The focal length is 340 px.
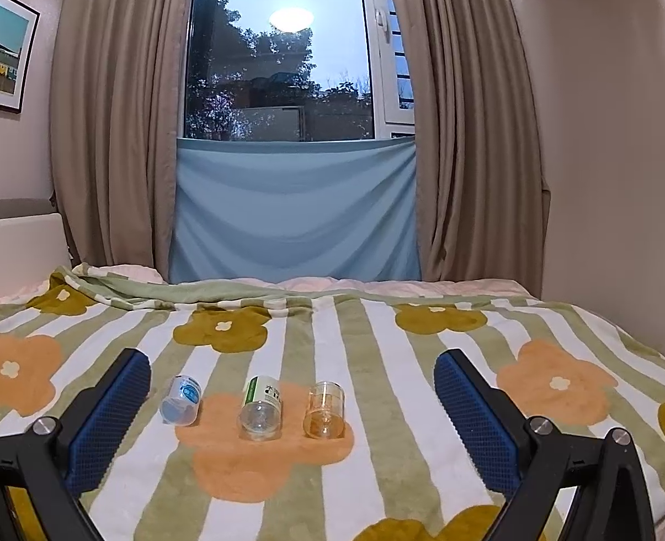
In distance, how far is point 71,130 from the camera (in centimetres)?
102.0

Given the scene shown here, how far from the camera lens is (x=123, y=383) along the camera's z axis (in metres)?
0.084

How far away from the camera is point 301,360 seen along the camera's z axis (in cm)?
70.6

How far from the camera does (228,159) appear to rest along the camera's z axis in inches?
51.88

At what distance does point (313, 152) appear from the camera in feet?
4.441

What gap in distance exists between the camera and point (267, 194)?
4.472 ft

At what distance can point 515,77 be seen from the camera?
1.148 metres

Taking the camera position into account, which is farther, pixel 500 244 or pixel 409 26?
pixel 500 244

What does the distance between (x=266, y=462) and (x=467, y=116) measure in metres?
1.336

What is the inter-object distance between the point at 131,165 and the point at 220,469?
113.3 cm

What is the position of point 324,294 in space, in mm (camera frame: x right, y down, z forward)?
(-22, 70, 999)

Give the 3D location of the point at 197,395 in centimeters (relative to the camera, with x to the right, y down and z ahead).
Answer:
(-21.7, 20.9, 50.0)

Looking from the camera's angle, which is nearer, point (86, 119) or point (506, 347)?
point (506, 347)

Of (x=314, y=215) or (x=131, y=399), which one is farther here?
(x=314, y=215)

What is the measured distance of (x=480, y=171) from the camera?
1.238 meters

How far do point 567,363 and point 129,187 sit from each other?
1.448 m

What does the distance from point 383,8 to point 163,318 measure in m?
1.593

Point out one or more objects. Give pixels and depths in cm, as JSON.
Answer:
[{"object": "green-labelled cup", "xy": [261, 408], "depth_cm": 46.5}, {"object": "blue-labelled cup", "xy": [181, 399], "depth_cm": 46.0}, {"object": "plain amber-tinted cup", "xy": [326, 409], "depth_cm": 45.5}]
